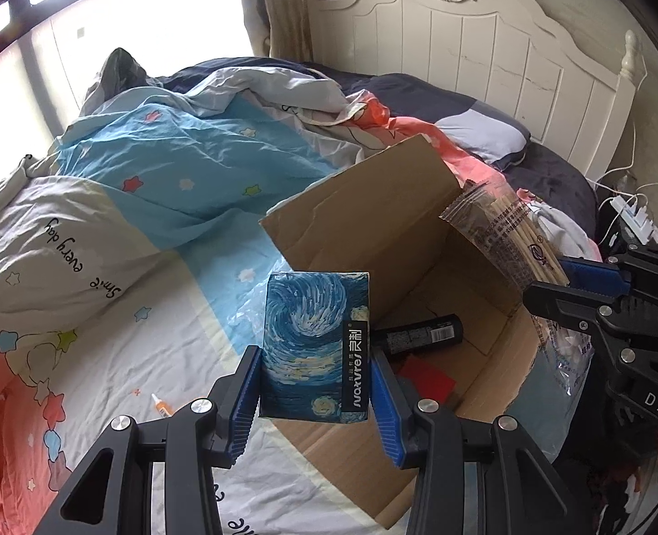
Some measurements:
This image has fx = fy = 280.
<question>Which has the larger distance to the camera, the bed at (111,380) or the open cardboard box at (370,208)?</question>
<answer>the bed</answer>
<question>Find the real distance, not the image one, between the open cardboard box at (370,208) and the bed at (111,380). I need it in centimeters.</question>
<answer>45.2 centimeters</answer>
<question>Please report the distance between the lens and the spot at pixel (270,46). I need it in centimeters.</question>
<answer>100.3 centimeters</answer>
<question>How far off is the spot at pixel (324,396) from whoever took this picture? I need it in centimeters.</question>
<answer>10.1 centimeters</answer>
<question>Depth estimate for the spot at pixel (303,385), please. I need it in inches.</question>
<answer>4.0 inches</answer>
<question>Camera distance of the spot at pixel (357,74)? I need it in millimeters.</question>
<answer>1062 millimeters</answer>
